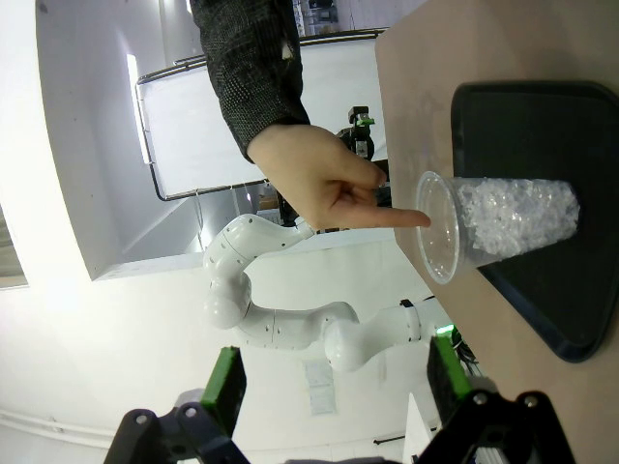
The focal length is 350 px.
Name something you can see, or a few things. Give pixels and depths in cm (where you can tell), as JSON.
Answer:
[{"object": "black tray", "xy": [541, 126], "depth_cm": 28.6}, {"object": "clear plastic iced cup", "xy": [503, 226]}]

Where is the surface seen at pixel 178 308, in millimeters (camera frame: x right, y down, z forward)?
(-825, 414, 2026)

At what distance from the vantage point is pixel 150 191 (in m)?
3.078

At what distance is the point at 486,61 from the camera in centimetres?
35.2

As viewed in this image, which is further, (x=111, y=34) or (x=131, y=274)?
(x=111, y=34)

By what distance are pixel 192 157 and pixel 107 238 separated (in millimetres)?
902

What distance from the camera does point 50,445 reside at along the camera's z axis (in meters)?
2.201

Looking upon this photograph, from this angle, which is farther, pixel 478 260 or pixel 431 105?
pixel 431 105

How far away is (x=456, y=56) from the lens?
0.427m

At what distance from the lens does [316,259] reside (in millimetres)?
1882

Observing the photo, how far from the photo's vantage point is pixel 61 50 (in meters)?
1.666

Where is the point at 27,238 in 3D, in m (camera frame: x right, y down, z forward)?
(-1.959, -0.031, 1.820)

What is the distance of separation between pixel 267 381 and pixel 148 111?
2136 mm

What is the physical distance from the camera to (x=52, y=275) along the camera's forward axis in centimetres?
191.1

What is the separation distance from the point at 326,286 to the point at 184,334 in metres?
0.987

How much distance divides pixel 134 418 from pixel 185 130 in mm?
2473

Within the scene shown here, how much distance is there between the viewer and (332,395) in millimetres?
2407
